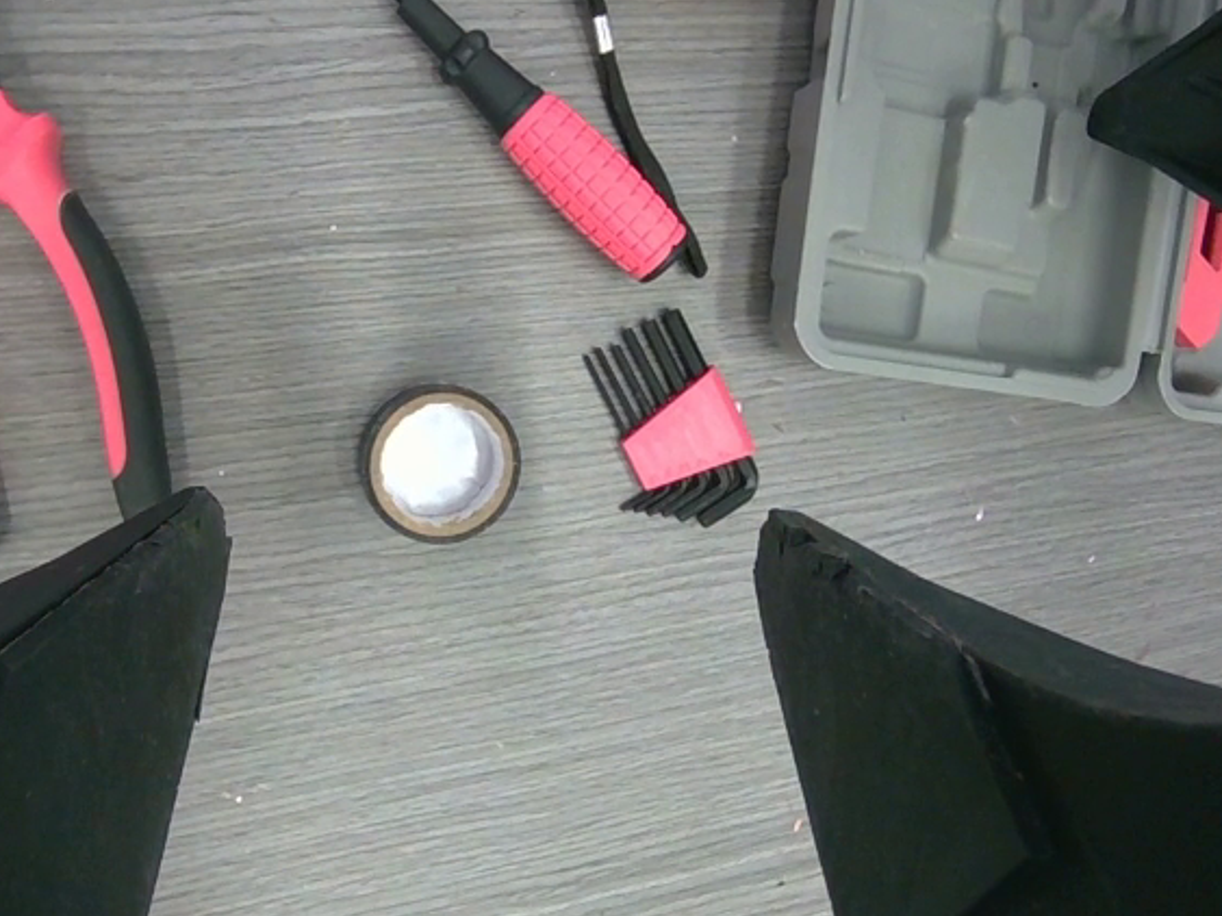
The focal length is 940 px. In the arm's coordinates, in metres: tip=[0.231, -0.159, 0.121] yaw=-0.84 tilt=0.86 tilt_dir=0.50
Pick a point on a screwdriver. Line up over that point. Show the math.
Screwdriver: pixel (593, 185)
Where the gripper would land: (397, 471)
Error right in the image: about 0.049 m
Error up in the image: about 0.074 m
Image right, in the arm's axes = (cos(yaw), sin(yaw)) = (cos(-0.84), sin(-0.84)) = (0.667, -0.745)
Image up, in the arm's axes = (-sin(yaw), cos(yaw)) = (0.745, 0.667)
Move = error right * image right + error up * image up = 0.049 * (0.667, -0.745) + 0.074 * (0.745, 0.667) = (0.088, 0.013) m
Target = tip + move = (0.231, -0.159) + (0.088, 0.013) = (0.319, -0.146) m
Distance to move = sqrt(0.088^2 + 0.013^2) = 0.089 m
Lined up before the move (within 0.02 m)? 0.089 >= 0.02, so no
